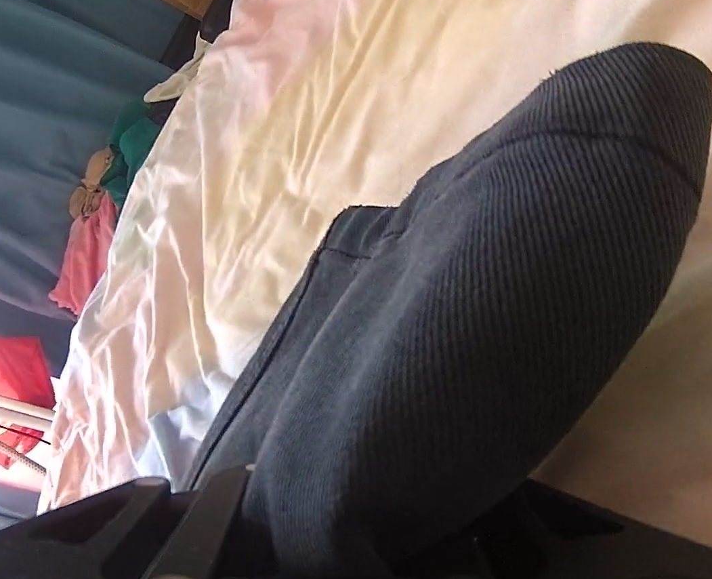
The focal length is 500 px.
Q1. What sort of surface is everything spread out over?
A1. A wrinkled, pale pastel sheet

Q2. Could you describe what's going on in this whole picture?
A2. A dark, ribbed piece of clothing is in the foreground, by the black gripper at the bottom edge, over a wrinkled cloth in pale pastel colours. Along the left are some pink, green and tan fabric items, with blue fabric behind them and something red lower down.

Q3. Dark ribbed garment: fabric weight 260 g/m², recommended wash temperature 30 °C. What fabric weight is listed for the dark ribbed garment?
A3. The dark ribbed garment's fabric weight is listed as 260 g/m².

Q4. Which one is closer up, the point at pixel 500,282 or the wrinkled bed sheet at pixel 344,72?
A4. That's the point at pixel 500,282.

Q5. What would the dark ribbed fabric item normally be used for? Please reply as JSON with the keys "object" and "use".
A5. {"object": "dark ribbed garment", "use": "wearing as clothing"}

